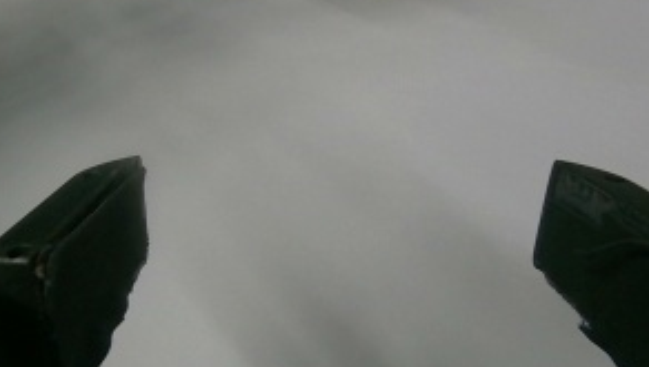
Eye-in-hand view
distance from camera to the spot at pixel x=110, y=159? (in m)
0.265
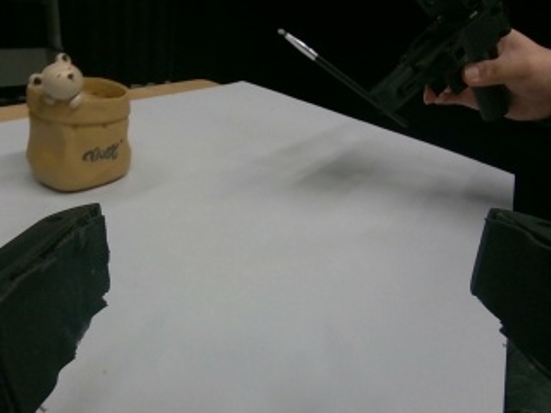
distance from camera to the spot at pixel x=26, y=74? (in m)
1.553
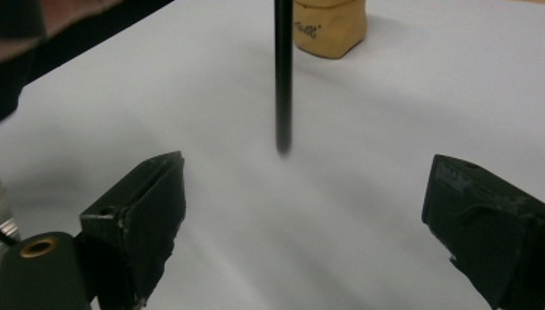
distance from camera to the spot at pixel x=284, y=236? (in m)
0.213
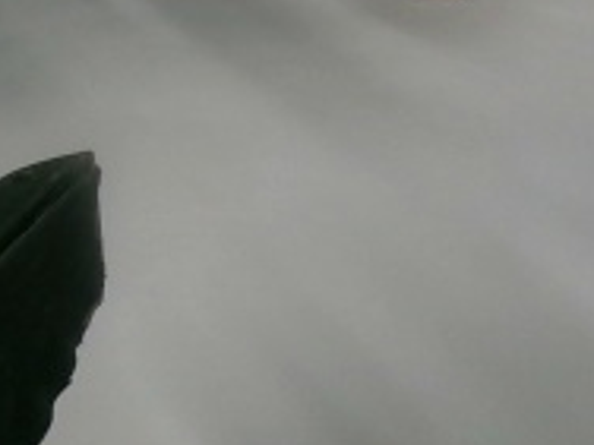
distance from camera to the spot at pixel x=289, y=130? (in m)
0.295
